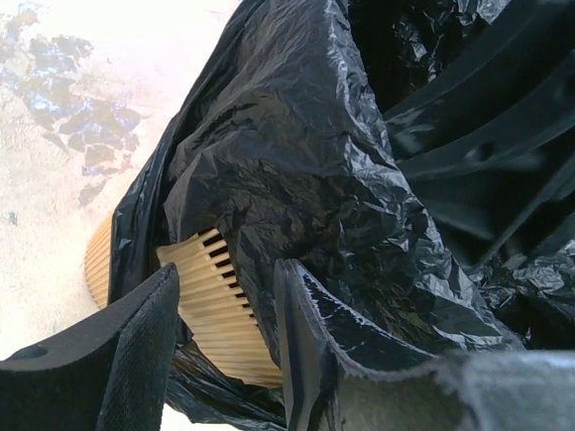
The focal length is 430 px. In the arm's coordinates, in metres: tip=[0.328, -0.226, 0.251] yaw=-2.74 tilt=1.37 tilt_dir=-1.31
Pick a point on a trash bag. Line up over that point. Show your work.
Trash bag: at (272, 168)
Spot straight below the gripper: (233, 266)
Gap right in the image ≈ -0.009 m, after correcting for the viewing angle (in raw pixels, the point is right of the landing spot)
Gap up in the image ≈ 0.019 m
Image right, in the arm's axes = (cos(yaw), sin(yaw)) = (cos(-2.74), sin(-2.74)) = (-0.920, -0.391)
Image up, in the arm's axes = (-sin(yaw), cos(yaw)) = (0.391, -0.920)
Move = gap right × image right + gap up × image up = -0.009 × (-0.920, -0.391) + 0.019 × (0.391, -0.920) = (0.016, -0.014) m
New position = tip + move = (0.328, -0.226) + (0.016, -0.014) = (0.344, -0.240) m
Distance to move = √(0.016² + (-0.014)²) = 0.021 m
Lined up before moving (within 0.02 m)? 0.021 ≥ 0.02, so no
